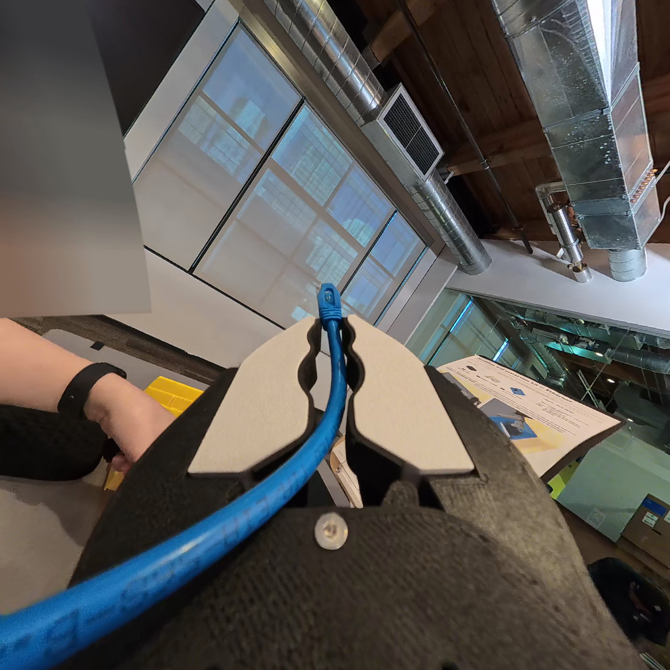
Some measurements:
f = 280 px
Q: What's the distance from my viewpoint to the spot at [622, 148] in feet? Digits only.
A: 5.1
Q: I need to know: is the spot at [466, 66] nearer the camera than the black wristband at [87, 386] is?
A: no
Q: Quick one: how much further out is the spot at [438, 25] than the spot at [379, 638] in feet? Digits only.
A: 6.9
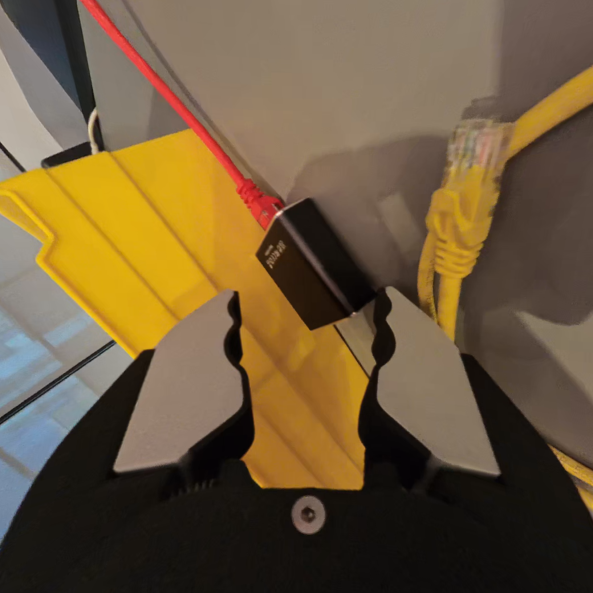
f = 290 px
Q: What's the distance from my viewpoint to the black switch at [313, 264] in feet? Digits only.
A: 0.4
Q: I need to know: is the spot at [17, 100] nearer the camera than the spot at [112, 125] is?
A: no
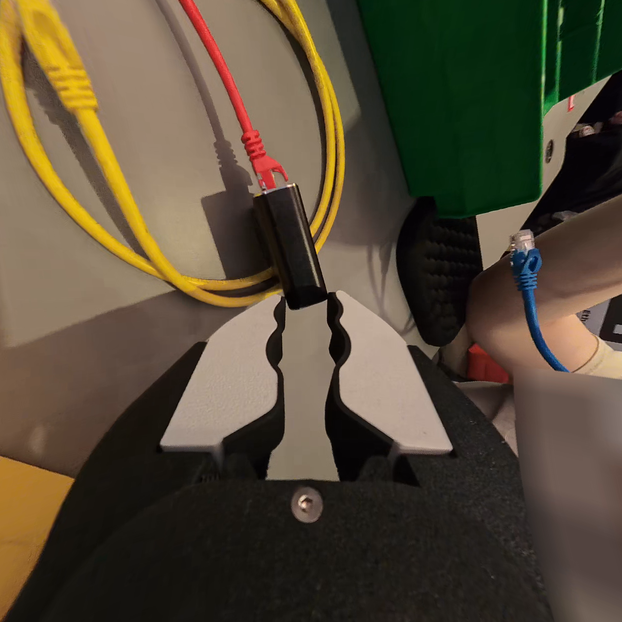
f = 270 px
Q: What's the distance from my viewpoint to the small black switch at [290, 246] in feet? Digits only.
A: 0.4
Q: I need to know: is the green bin at [459, 96] nearer the camera than the spot at [6, 280] is?
A: no
